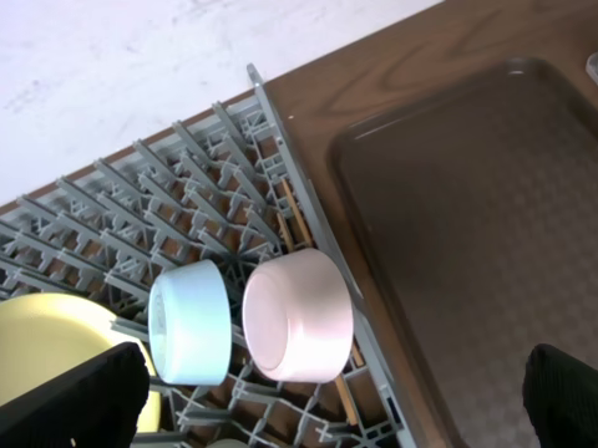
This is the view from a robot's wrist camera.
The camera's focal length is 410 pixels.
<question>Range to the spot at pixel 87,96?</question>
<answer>55.6 centimeters</answer>
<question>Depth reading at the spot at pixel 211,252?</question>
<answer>48.5 centimeters</answer>
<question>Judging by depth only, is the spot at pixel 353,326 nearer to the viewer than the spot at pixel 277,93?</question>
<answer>yes</answer>
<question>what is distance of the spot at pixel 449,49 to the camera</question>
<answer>53.9 centimeters</answer>
